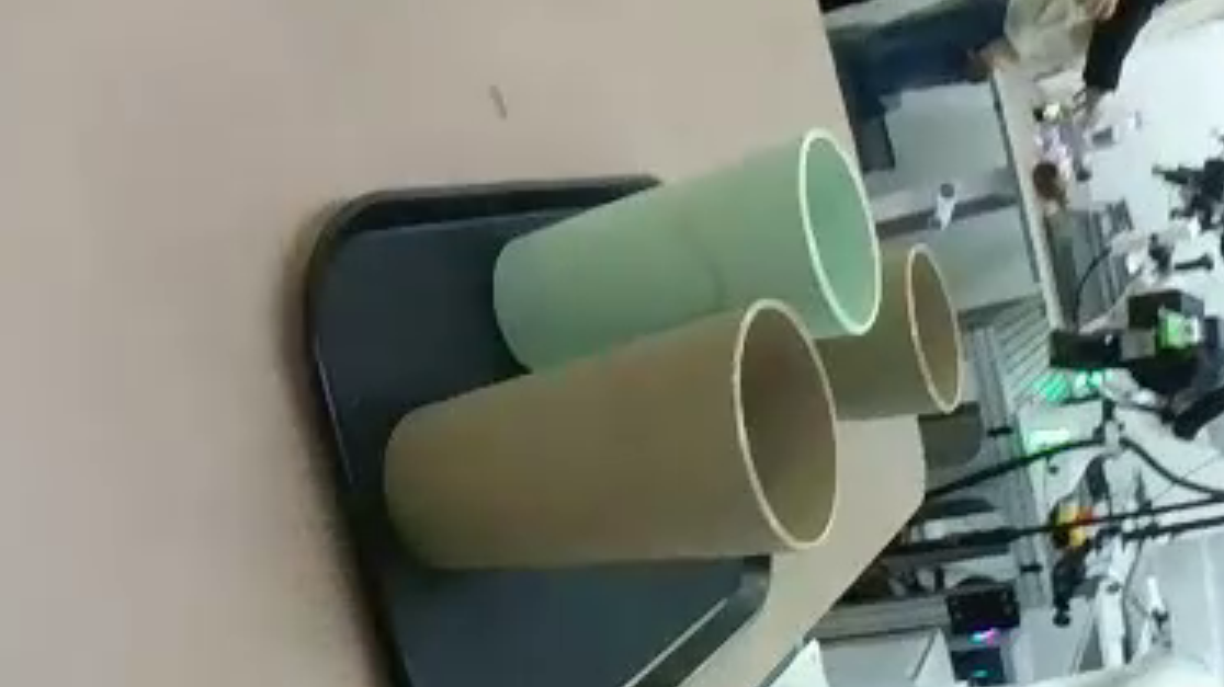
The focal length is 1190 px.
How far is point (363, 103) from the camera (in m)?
0.46
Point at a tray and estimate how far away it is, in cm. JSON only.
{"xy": [524, 682], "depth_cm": 48.4}
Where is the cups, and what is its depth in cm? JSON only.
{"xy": [676, 274], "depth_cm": 47.3}
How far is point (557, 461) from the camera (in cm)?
39.4
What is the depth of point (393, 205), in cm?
44.6
